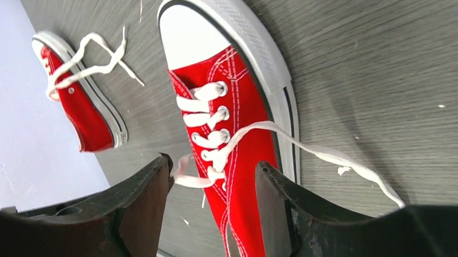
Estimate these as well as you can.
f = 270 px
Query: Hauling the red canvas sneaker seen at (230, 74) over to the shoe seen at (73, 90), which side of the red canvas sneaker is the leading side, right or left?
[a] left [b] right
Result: a
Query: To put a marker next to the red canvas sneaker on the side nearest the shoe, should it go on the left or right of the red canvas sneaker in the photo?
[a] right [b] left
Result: b
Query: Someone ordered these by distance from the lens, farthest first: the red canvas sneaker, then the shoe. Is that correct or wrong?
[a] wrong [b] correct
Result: a
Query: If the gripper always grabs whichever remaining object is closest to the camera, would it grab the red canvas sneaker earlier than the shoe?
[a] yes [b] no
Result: a
